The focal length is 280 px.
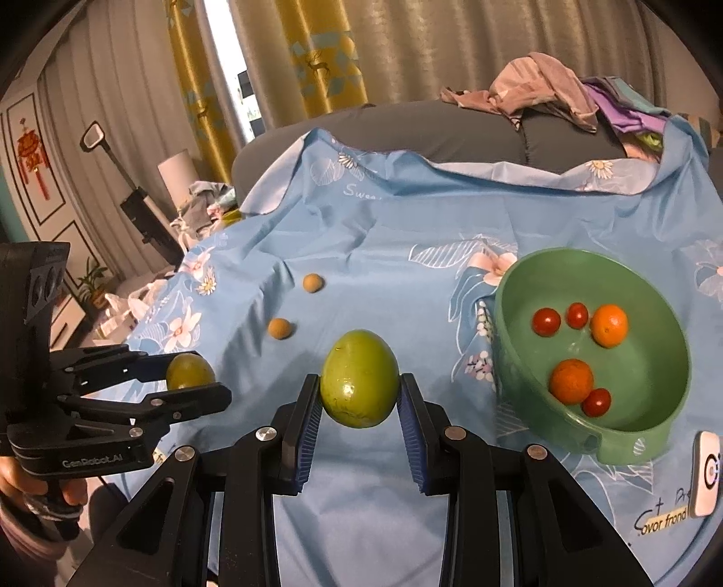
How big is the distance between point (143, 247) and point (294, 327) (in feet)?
5.964

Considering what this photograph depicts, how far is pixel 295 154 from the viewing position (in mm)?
569

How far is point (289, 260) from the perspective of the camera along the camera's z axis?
1.330 ft

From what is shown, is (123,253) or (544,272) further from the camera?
(123,253)

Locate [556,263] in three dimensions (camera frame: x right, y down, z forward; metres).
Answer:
(0.202, -0.048, 0.232)

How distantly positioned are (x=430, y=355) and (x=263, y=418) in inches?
7.03

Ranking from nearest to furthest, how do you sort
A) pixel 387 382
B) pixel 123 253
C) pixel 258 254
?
pixel 387 382, pixel 258 254, pixel 123 253

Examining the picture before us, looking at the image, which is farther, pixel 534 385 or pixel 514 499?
pixel 534 385

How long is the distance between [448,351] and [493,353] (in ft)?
0.193

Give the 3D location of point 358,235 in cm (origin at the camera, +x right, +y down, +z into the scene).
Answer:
(-0.2, -11.5, 42.4)

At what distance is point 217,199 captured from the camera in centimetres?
73.7

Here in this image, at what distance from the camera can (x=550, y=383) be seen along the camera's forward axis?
7.63 inches

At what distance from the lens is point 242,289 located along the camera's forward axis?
0.384 m

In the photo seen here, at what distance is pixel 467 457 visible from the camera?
0.213 feet

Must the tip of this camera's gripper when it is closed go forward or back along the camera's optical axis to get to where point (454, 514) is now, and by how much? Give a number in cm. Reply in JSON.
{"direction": "back", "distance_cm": 7.9}

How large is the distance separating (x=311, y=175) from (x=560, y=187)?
53.8 cm

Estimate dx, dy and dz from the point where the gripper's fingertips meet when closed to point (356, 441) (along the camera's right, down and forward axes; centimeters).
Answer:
(-0.4, 7.6, 9.0)

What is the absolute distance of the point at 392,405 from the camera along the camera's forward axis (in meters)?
0.105

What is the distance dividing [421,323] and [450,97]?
562 mm

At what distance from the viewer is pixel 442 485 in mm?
64

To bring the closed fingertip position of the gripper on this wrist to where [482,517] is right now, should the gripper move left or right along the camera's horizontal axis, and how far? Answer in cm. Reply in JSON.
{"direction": "right", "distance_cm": 2.6}

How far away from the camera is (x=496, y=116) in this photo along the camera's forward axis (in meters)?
0.448

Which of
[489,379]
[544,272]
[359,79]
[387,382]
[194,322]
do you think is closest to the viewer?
[387,382]

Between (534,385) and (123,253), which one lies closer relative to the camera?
(534,385)

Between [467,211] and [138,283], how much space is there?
207.5 cm

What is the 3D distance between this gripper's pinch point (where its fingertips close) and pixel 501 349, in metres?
0.110

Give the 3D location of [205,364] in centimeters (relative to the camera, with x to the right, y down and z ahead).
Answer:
(-9.6, 3.4, 15.2)
